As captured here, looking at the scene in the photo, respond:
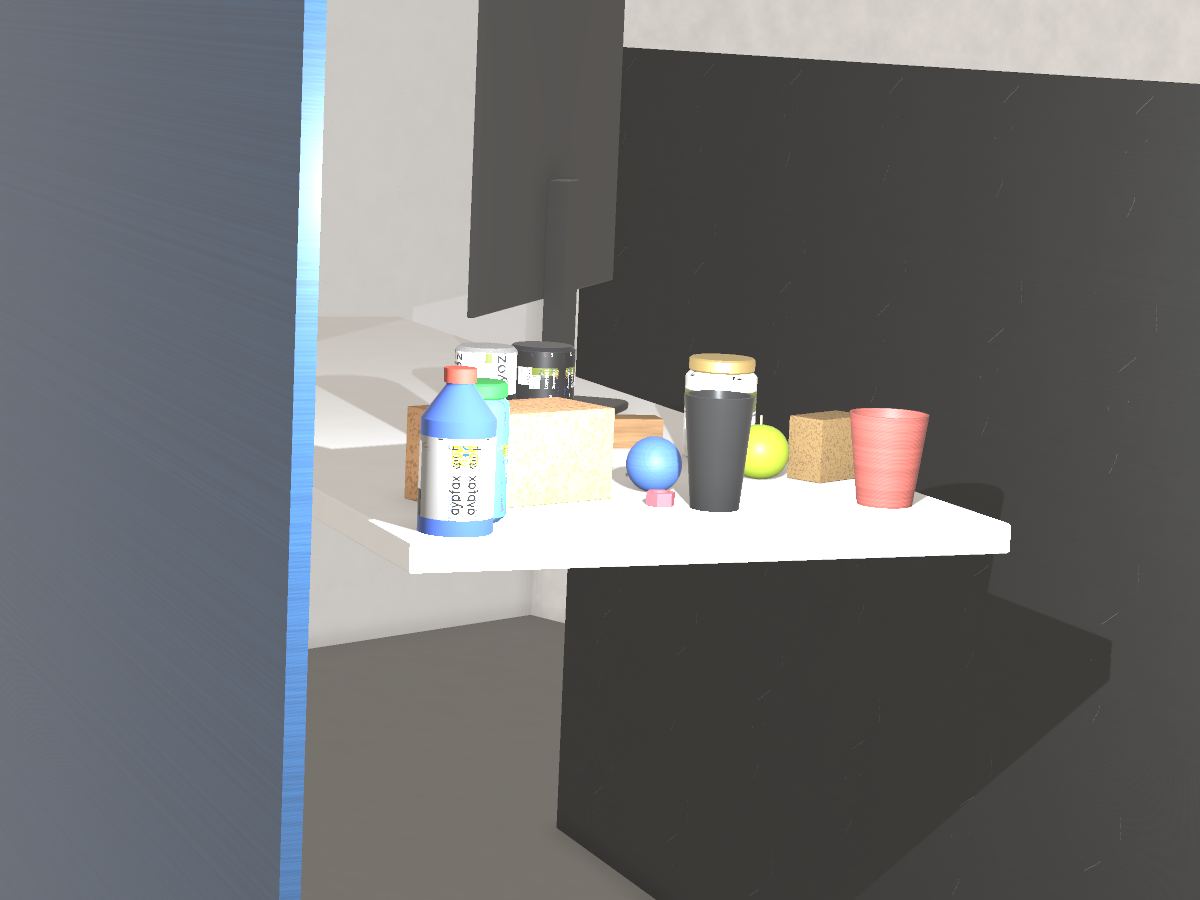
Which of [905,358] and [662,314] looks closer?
[905,358]

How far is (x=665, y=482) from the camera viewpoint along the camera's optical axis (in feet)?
9.671

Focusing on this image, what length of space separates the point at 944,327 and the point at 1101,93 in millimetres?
438

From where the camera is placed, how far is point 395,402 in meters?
3.568

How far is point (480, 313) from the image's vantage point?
3.255 metres

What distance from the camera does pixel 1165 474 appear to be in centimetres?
316.7

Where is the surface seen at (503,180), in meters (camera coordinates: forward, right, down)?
(3.298, -0.108, -0.302)

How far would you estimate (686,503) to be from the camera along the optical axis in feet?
9.551

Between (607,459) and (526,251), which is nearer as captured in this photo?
(607,459)

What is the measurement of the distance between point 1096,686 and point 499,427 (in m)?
0.912

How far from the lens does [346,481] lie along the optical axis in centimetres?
295.5

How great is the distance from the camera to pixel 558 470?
9.415ft

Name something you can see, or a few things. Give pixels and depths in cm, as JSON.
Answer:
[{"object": "ball", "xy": [654, 464], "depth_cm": 293.8}, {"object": "cup", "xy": [717, 447], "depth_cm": 285.1}]

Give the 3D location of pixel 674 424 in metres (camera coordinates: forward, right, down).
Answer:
(3.481, 0.088, -0.030)

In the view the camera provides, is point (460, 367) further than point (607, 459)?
No

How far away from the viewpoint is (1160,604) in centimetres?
318.0

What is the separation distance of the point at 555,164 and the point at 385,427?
1.293ft

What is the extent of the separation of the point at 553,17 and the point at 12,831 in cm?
124.5
